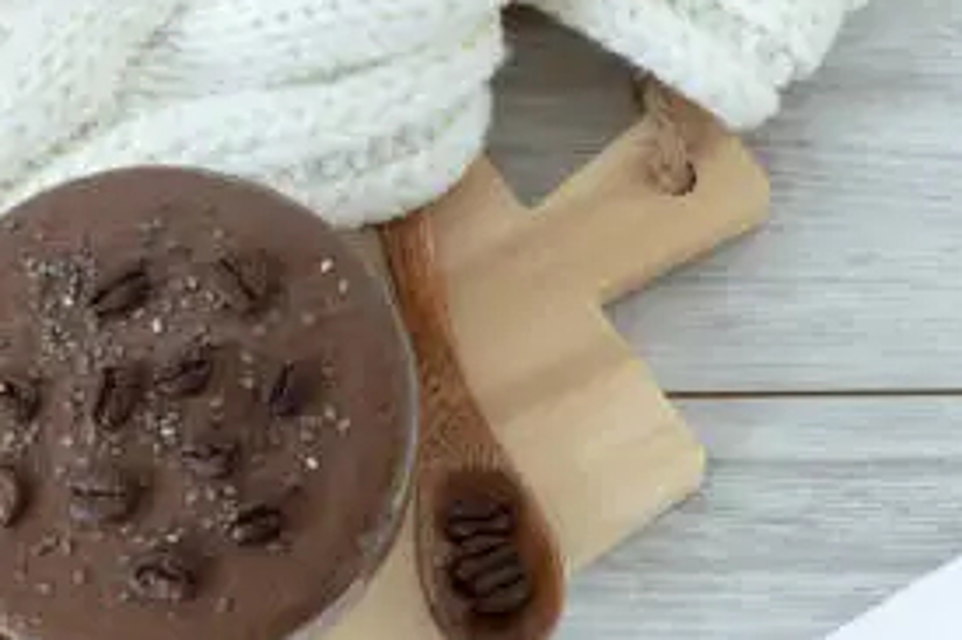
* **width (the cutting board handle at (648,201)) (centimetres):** 2.8
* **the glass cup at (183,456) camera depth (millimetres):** 653
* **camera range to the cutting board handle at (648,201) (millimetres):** 737
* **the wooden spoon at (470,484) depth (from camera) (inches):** 28.0
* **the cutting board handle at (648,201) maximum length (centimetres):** 4.7
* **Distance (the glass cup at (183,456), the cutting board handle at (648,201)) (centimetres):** 12.9
